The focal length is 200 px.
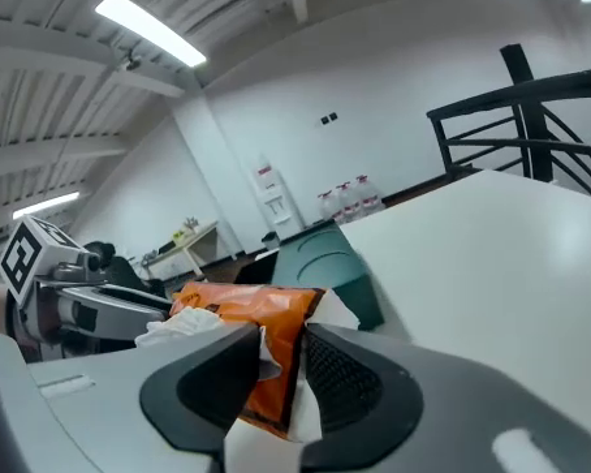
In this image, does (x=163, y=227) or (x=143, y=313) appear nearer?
(x=143, y=313)

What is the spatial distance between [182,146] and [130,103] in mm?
1110

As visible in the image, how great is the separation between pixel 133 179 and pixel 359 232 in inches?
150.97

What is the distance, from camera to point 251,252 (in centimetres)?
286.2

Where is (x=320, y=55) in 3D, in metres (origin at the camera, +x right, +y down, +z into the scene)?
(0.351, -2.185, 1.860)

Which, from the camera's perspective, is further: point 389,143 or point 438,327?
point 389,143

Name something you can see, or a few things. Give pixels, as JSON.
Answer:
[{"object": "pack", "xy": [262, 319]}]

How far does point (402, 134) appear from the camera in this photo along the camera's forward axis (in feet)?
6.937

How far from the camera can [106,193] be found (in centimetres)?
285.4

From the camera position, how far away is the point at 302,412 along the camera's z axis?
0.201 metres

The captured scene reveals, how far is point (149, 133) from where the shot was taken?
2.414 meters

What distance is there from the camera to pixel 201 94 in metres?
2.085

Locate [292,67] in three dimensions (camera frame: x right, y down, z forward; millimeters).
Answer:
(-3, -2074, 1951)

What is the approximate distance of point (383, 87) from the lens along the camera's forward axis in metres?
1.929

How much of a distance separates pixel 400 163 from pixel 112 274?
295.5 cm

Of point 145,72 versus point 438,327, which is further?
point 145,72

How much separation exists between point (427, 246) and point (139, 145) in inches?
151.50

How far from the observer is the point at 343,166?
2.343 m
